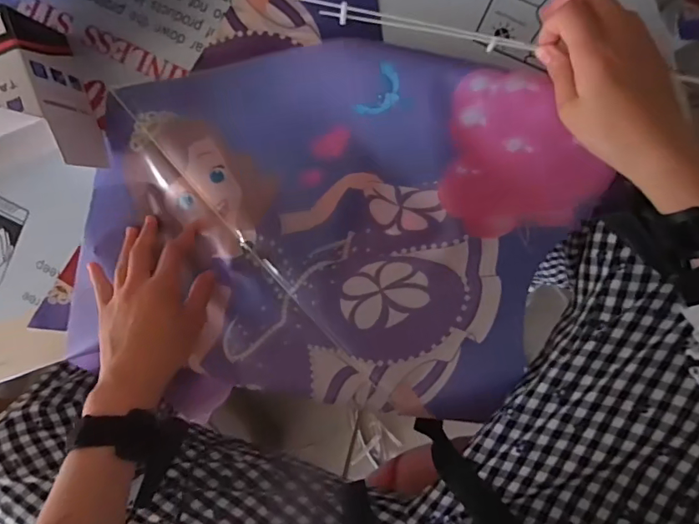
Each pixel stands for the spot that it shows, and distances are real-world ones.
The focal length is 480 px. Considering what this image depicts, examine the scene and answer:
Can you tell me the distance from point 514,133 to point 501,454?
0.273m

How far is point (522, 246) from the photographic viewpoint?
0.450 metres

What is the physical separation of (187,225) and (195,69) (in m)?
0.155

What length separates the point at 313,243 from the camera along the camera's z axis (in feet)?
1.538

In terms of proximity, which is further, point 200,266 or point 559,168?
point 200,266

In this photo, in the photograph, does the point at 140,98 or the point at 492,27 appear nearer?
the point at 492,27

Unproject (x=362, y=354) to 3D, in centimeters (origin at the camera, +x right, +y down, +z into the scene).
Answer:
(1.4, 8.9, 47.9)

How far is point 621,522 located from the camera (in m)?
0.371

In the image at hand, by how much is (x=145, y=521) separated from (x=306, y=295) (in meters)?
0.238

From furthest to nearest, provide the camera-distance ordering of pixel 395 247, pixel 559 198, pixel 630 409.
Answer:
pixel 395 247
pixel 559 198
pixel 630 409

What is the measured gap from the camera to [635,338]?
38.2 centimetres

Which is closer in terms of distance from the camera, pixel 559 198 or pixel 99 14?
pixel 559 198

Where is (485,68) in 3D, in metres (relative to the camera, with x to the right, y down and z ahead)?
(0.115, -0.164, 0.394)

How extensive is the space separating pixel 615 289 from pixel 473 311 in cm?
12.6

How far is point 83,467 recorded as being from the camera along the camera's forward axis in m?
0.362

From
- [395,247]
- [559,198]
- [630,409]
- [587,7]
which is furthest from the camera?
[395,247]

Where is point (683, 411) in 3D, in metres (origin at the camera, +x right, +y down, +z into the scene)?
(0.249, 0.110, 0.357)

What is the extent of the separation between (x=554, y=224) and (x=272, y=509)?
0.359 metres

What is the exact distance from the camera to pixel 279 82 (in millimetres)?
448

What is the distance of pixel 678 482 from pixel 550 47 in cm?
33.8

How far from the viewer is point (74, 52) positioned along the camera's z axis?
19.12 inches

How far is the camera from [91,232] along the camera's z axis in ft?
1.662

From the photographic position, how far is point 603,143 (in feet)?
1.057
